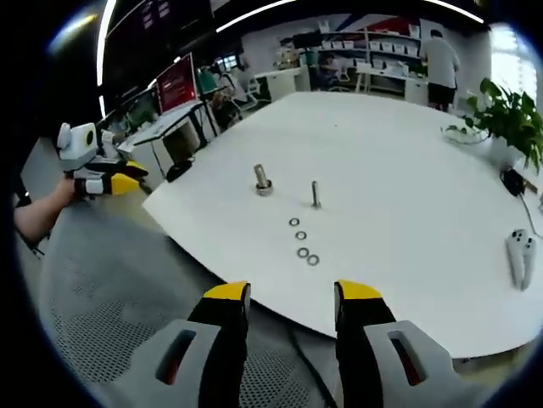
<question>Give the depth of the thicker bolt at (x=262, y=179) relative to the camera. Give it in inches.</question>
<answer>14.3 in</answer>
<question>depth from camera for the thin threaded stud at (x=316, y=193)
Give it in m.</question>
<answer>0.309 m</answer>
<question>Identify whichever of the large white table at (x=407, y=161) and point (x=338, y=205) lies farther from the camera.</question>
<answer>the large white table at (x=407, y=161)</answer>
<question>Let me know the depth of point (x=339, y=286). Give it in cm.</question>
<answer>8.7 cm</answer>
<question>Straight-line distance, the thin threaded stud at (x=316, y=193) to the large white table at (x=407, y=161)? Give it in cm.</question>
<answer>29.2 cm</answer>
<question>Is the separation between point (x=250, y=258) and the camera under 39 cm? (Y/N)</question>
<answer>Y</answer>
